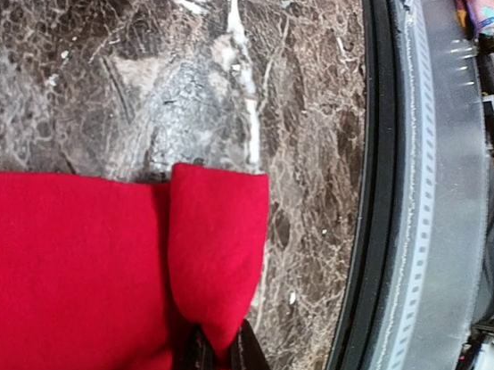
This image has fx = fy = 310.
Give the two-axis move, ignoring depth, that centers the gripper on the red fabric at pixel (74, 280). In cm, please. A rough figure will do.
4cm left and 3cm up
